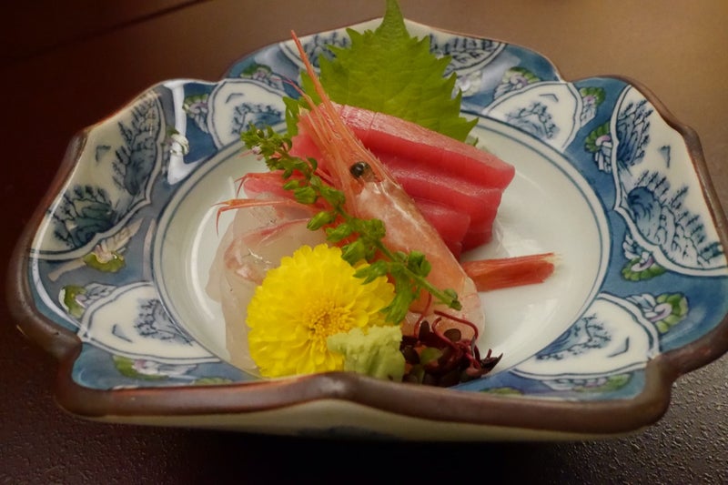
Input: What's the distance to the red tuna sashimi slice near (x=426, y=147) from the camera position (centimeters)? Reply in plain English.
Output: Looks like 26.7 cm.
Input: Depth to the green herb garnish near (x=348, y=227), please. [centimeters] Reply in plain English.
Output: Depth: 23.9 cm.
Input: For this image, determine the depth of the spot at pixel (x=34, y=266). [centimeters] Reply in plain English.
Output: Somewhere near 23.3 cm.
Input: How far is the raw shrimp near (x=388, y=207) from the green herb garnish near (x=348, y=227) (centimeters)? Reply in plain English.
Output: Looks like 2.1 cm.
